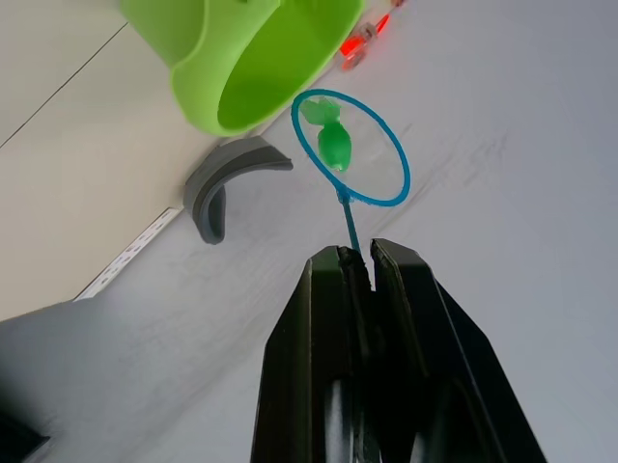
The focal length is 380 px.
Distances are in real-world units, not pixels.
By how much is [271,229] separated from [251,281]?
3.64 inches

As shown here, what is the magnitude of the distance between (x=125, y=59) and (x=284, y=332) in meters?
0.230

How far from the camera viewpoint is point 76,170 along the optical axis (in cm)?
28.1

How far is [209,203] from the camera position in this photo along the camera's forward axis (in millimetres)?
555

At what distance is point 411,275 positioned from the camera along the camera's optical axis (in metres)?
0.072

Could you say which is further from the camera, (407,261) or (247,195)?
(247,195)

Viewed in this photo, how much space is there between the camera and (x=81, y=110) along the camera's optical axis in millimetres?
234

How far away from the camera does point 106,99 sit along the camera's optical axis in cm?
24.4

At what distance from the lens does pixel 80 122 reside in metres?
0.242

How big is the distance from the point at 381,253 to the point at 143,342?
2.111 feet

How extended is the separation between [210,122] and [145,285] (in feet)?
1.704

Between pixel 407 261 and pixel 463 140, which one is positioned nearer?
pixel 407 261

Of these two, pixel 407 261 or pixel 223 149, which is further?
pixel 223 149

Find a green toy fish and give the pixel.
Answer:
(333, 145)

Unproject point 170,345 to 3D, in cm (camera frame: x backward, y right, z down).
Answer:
(-62.5, -23.2, 19.4)

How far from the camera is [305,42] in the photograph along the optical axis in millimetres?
224

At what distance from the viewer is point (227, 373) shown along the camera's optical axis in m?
0.626

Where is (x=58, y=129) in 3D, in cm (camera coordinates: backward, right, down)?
(-23.1, -15.6, -6.2)
